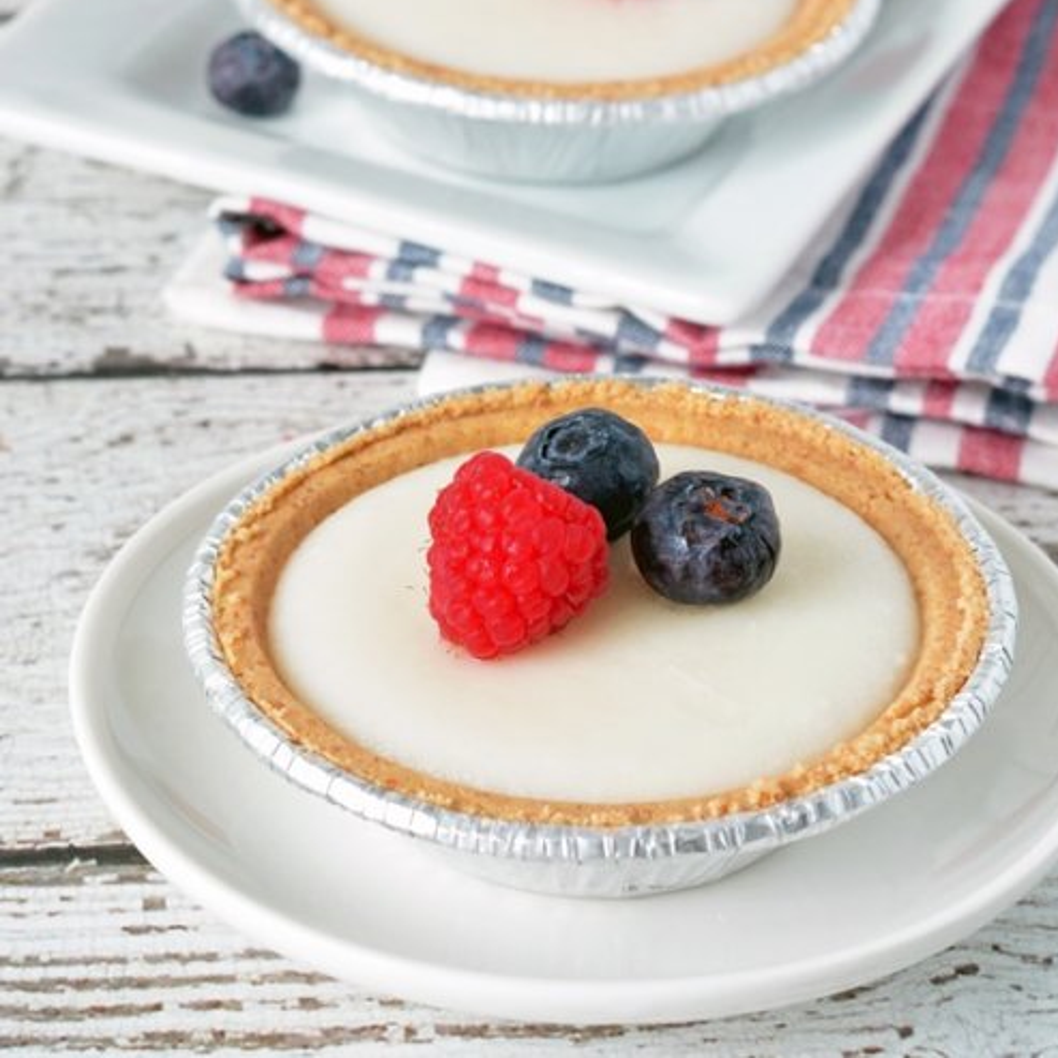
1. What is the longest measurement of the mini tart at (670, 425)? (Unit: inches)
4.6 inches.
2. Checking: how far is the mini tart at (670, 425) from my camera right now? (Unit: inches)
21.3 inches.
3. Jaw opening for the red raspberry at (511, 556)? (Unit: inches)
1.0 inches.
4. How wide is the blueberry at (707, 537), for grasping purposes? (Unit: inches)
0.8 inches.
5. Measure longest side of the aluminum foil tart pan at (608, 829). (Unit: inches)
4.6 inches.
